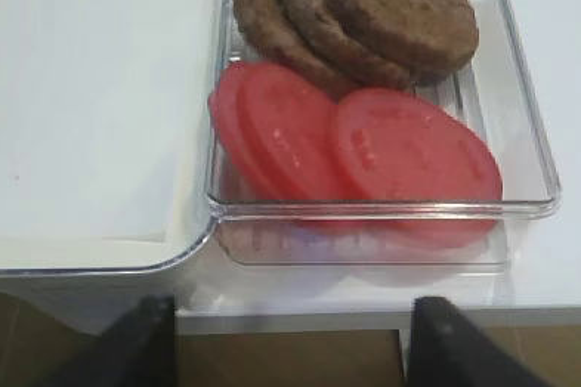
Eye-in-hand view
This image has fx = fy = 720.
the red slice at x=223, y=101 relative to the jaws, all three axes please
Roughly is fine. 0.03 m to the left, then 0.00 m up, then 0.17 m forward
